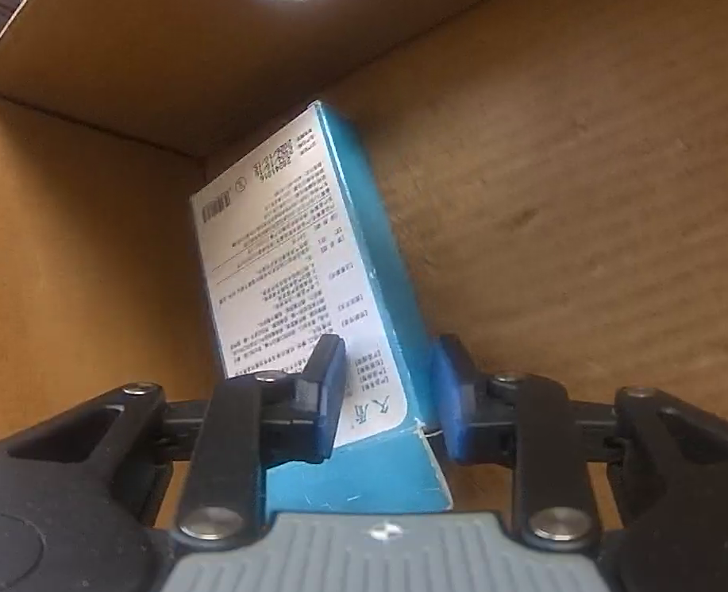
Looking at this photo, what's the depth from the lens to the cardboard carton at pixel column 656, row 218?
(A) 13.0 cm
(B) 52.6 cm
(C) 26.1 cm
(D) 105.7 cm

A

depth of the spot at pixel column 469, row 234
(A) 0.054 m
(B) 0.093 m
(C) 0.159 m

C

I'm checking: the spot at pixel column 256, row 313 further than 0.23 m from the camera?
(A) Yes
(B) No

B

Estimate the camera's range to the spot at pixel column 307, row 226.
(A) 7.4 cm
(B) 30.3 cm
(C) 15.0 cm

C

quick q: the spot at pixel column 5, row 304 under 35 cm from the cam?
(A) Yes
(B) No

A

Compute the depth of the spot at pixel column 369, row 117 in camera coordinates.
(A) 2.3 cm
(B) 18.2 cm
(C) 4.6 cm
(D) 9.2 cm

B

